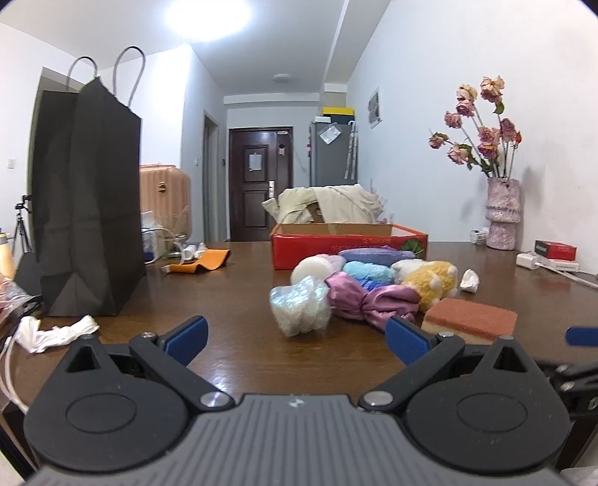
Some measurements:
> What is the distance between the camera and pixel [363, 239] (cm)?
53.3 centimetres
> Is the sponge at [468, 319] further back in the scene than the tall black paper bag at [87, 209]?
no
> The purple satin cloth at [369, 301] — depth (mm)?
291 millimetres
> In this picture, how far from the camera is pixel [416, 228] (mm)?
1648 millimetres
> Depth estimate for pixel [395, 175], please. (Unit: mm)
1981 millimetres
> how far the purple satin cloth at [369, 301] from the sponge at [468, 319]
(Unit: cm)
11.0 centimetres
